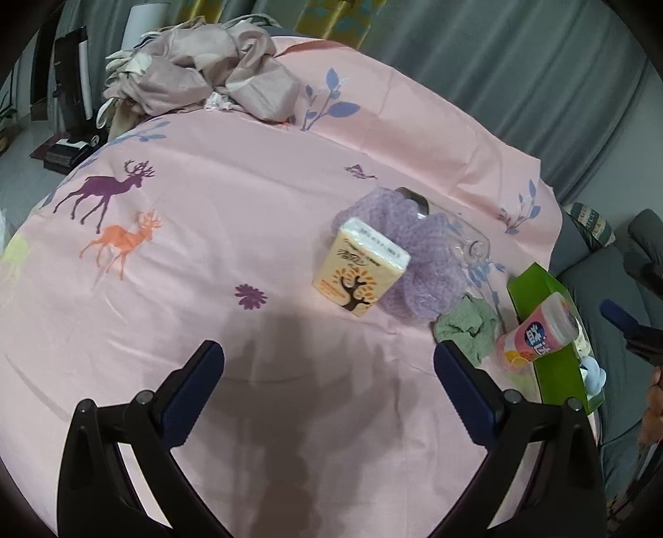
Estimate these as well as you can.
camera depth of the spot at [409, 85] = 421 mm
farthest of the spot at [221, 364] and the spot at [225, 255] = the spot at [225, 255]
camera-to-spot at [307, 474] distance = 116 mm
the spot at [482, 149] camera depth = 481 mm
